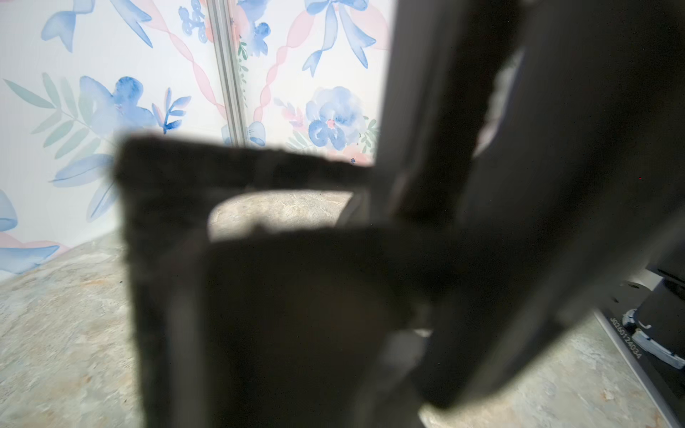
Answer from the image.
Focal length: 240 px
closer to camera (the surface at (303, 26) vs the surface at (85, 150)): surface at (85, 150)
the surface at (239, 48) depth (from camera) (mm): 575
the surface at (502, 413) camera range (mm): 195
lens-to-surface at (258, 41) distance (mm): 553
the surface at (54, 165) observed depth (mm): 359
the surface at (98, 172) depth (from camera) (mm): 409
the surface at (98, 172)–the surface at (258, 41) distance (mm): 408
